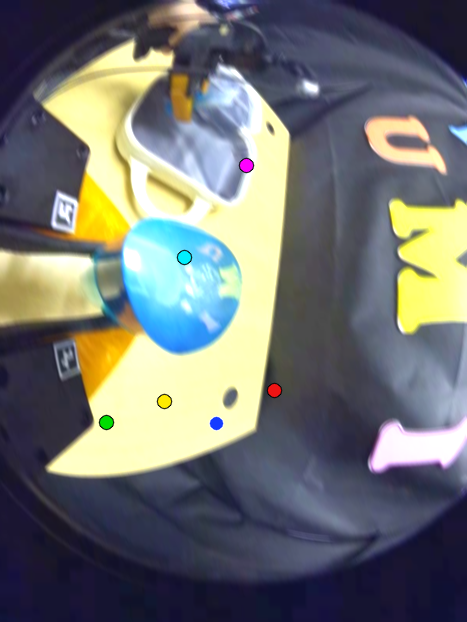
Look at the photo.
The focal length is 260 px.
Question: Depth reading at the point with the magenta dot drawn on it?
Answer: 48.1 cm.

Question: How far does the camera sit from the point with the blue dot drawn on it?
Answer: 54.5 cm.

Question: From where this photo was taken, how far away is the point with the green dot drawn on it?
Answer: 32.6 cm.

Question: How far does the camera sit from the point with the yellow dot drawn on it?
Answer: 42.1 cm.

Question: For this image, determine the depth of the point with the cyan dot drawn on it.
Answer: 7.3 cm.

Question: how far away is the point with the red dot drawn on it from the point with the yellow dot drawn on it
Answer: 39.2 cm.

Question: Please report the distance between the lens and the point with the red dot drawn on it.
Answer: 69.8 cm.

